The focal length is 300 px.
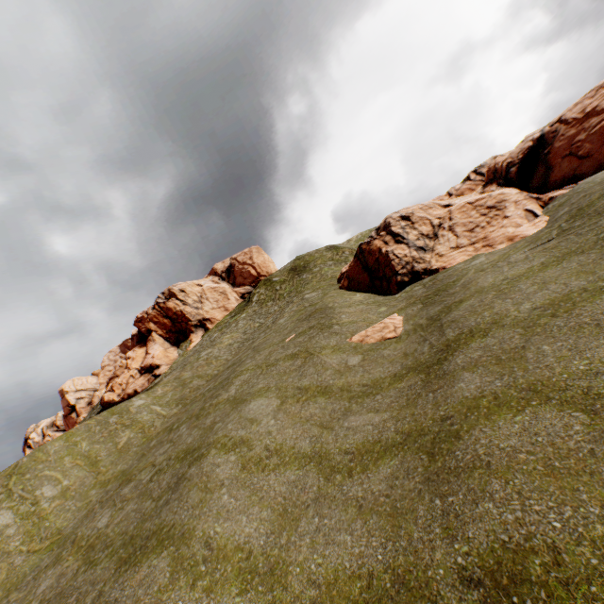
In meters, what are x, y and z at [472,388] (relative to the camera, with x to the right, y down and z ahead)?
(4.23, 2.14, 7.50)

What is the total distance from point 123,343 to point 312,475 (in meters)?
61.8

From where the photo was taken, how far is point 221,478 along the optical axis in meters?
9.76

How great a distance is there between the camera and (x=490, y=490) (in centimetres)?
512

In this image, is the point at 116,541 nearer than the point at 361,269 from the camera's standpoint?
Yes

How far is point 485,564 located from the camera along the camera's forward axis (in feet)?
14.3

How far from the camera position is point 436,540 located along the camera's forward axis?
203 inches

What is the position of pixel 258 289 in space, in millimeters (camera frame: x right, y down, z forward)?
(-6734, -1955, 46344)

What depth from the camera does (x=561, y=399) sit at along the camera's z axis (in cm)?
584

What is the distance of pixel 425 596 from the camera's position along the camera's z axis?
4.59 m

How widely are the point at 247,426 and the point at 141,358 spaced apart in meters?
42.1

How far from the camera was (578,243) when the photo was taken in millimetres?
10734

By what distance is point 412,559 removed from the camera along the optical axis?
17.0 feet

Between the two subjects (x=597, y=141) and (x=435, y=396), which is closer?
(x=435, y=396)

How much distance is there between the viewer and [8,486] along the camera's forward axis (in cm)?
1628

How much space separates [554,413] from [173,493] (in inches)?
452

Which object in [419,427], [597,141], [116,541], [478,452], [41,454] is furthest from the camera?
[41,454]

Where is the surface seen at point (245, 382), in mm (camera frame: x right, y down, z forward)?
(-3190, 4584, 17156)

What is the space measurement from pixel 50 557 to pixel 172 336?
3892cm

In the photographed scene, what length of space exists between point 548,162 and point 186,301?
48.2m

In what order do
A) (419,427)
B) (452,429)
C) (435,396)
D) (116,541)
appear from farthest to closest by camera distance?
(116,541) > (435,396) > (419,427) > (452,429)

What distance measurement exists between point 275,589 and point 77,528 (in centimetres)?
1239

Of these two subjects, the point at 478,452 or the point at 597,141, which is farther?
the point at 597,141
